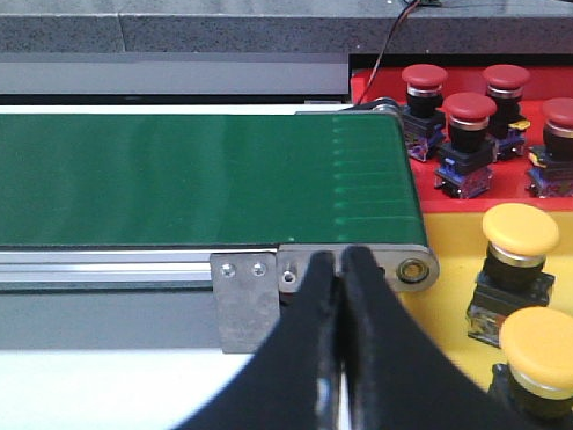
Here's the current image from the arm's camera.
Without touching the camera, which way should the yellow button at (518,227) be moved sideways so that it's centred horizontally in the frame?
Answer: left
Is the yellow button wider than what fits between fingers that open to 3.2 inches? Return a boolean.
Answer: false
